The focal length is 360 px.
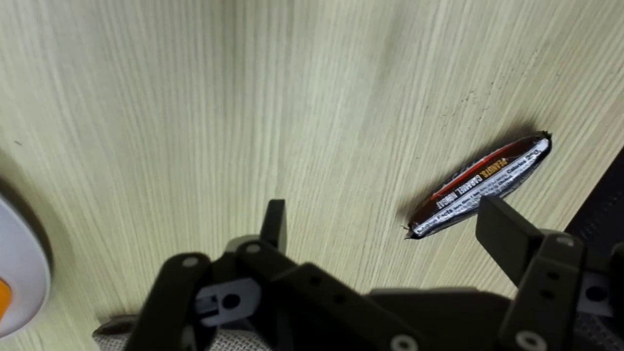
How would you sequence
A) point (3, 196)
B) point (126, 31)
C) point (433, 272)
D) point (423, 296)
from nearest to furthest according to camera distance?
point (423, 296)
point (126, 31)
point (3, 196)
point (433, 272)

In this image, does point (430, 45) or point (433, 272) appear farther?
point (433, 272)

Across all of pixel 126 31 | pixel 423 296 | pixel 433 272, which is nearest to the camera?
pixel 423 296

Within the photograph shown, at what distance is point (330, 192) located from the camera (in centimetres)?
28.5

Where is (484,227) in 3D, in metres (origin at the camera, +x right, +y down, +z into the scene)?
(0.074, 0.023, 0.155)

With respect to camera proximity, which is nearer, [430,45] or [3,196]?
[430,45]

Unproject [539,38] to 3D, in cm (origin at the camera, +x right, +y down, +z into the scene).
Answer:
(14.2, -8.7, 22.6)

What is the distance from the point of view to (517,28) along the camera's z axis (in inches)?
8.74

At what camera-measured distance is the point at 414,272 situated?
350 millimetres

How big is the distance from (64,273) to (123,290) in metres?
0.051

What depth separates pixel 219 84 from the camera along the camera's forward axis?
0.753ft

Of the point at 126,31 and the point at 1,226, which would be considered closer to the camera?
the point at 126,31

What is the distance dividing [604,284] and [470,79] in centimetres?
16.1

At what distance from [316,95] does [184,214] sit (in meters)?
0.145

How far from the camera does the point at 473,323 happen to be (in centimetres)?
8.7

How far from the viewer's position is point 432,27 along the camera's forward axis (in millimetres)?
218

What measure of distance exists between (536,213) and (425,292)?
267 millimetres

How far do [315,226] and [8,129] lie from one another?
227mm

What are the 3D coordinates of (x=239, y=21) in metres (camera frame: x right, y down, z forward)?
(-0.044, -0.090, 0.209)

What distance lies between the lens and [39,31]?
0.204 meters

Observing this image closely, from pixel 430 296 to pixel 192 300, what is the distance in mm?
63

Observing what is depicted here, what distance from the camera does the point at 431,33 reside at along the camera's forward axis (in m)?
0.220

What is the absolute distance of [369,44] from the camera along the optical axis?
0.727ft
